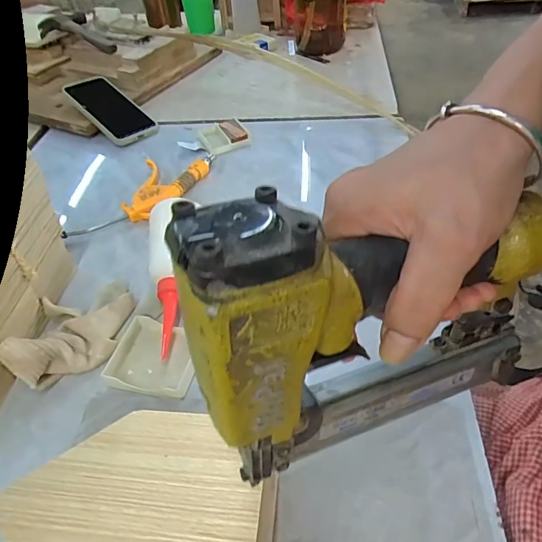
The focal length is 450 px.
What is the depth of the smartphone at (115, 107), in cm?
74.4
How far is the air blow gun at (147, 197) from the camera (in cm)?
59.8
